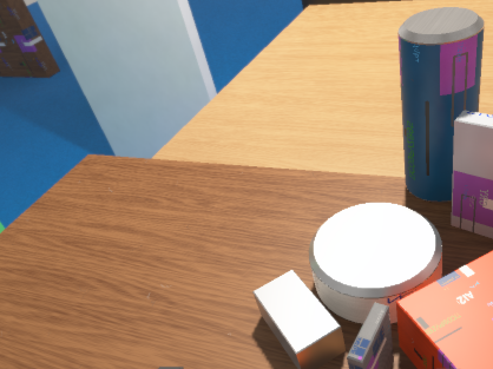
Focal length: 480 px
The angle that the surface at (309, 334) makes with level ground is 0 degrees.
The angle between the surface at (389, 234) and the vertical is 90 degrees.
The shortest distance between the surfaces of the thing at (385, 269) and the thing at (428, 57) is 41 millimetres.
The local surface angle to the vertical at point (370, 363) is 0 degrees.
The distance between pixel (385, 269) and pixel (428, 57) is 134 millimetres.
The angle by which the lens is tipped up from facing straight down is 55 degrees.
